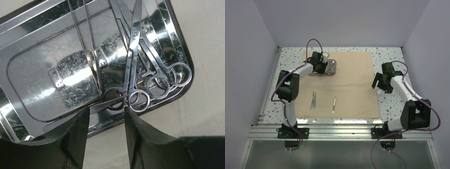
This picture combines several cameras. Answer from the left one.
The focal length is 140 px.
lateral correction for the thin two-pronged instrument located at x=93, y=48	Left.
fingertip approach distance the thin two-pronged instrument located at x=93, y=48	5.7 centimeters.
